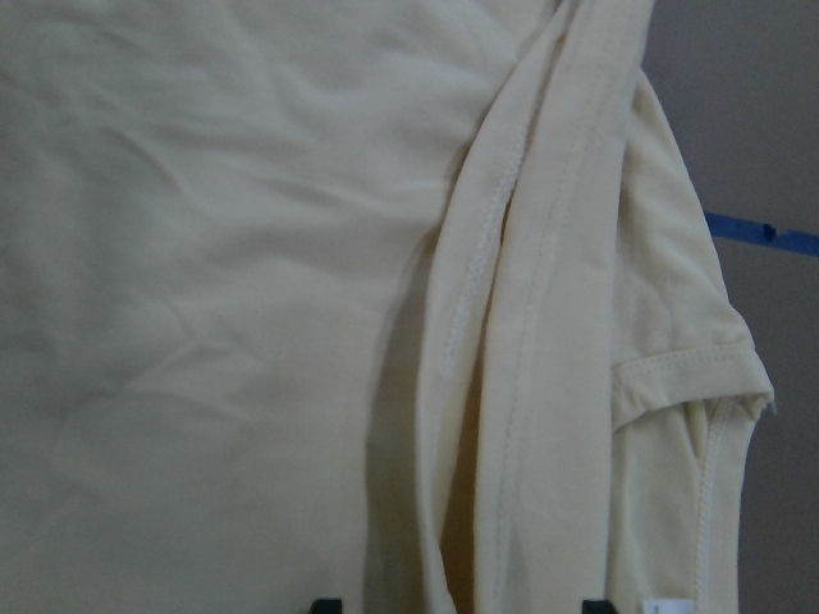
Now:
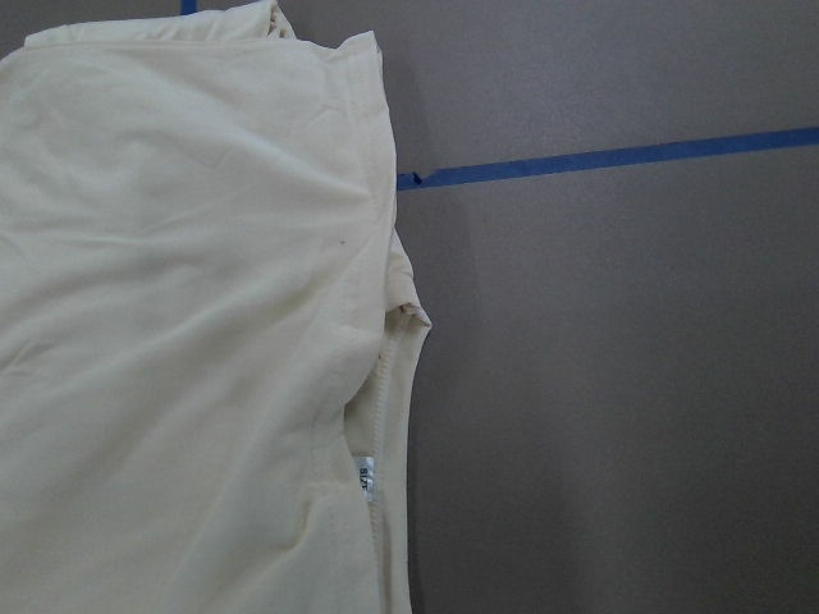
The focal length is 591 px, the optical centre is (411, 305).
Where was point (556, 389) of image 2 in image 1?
out of view
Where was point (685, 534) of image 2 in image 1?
out of view
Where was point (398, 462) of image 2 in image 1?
[726, 609]
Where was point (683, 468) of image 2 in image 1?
out of view
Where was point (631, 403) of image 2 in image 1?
out of view
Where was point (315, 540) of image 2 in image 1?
out of view
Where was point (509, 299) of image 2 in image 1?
out of view
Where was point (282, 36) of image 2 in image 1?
out of view
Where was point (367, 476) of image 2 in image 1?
out of view
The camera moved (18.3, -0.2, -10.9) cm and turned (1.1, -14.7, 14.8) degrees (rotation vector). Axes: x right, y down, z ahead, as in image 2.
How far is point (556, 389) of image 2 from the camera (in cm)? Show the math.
Match in image 1: out of view, so can't triangulate
Estimated depth: about 27.7 cm
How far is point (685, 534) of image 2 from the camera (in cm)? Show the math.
Match in image 1: out of view, so can't triangulate
Estimated depth: about 25.5 cm
